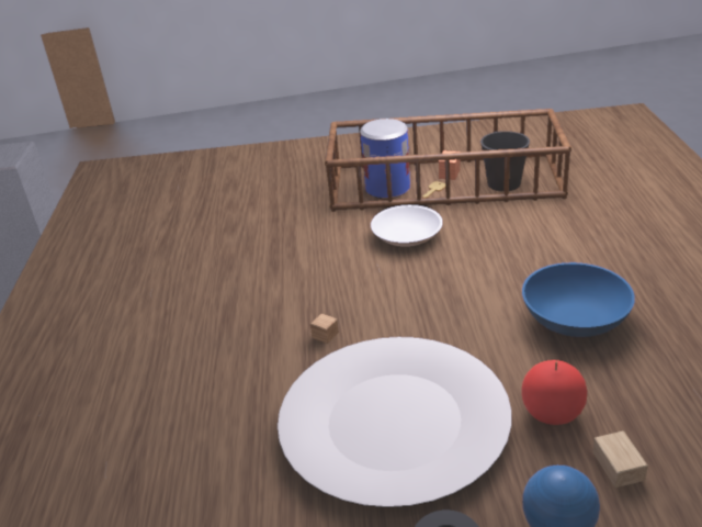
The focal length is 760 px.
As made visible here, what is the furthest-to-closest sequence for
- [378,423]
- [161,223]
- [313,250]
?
[161,223] → [313,250] → [378,423]

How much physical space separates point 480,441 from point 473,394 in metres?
0.07

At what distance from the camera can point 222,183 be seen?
1319mm

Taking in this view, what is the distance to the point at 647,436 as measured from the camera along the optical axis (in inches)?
29.94

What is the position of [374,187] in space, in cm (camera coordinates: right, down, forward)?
(3.8, -12.2, 121.5)

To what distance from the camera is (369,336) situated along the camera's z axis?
36.84 inches

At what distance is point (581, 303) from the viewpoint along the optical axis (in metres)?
0.94

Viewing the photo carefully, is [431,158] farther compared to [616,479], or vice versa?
[431,158]

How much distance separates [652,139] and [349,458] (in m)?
0.87

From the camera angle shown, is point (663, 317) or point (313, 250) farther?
point (313, 250)

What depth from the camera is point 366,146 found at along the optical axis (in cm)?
118.3

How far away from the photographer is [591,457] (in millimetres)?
745

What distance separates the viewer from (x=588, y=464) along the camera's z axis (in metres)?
0.74

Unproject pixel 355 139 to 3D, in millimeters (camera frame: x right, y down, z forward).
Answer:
(9, -231, 1425)

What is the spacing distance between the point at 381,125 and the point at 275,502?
0.65 m

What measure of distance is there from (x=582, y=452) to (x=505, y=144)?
61.2 cm

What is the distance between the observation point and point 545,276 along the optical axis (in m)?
0.96

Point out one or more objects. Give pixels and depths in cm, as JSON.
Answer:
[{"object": "block", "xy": [324, 328], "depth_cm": 91.9}, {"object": "ball", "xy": [561, 499], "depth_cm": 63.4}, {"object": "plate", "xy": [394, 422], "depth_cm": 80.5}]
